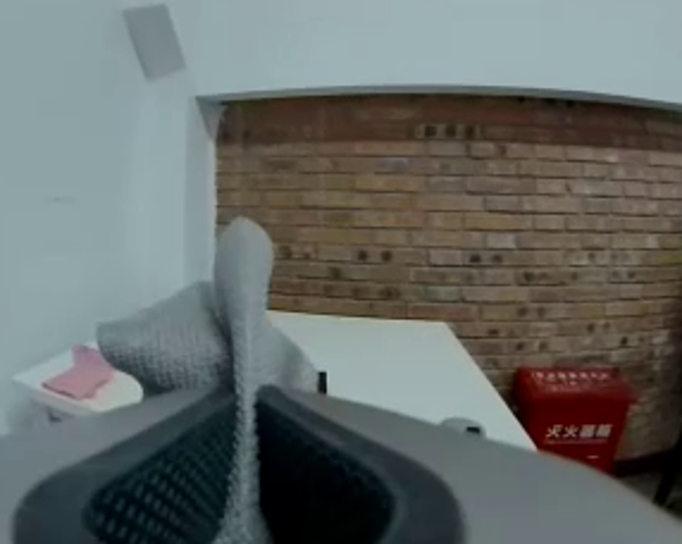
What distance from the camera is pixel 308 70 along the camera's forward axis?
96.2 centimetres

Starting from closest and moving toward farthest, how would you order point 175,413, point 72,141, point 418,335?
point 175,413, point 72,141, point 418,335

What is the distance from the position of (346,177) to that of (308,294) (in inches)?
16.19

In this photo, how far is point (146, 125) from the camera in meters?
0.925

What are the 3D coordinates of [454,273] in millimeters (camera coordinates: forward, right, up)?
(1209, 371, -8)

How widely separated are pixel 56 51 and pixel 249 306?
859 mm

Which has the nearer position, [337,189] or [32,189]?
[32,189]

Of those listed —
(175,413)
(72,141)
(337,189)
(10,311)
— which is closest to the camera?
(175,413)

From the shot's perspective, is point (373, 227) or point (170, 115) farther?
point (373, 227)

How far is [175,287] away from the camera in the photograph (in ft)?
3.330

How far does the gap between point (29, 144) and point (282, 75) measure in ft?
2.407

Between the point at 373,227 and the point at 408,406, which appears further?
the point at 373,227

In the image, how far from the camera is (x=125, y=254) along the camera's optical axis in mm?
900

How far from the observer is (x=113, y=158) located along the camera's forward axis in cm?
79.9

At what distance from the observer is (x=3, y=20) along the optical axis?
364 mm

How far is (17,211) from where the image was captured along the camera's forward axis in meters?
0.505

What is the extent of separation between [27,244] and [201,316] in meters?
0.714

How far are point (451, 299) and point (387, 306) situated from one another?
0.696 ft

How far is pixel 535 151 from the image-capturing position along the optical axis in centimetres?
114.3

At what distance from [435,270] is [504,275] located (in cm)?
23.4

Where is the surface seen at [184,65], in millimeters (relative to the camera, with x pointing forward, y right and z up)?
(899, -454, 628)

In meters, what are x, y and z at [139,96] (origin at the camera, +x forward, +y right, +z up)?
(0.880, -0.596, 0.529)

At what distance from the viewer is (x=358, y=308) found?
1.230 m
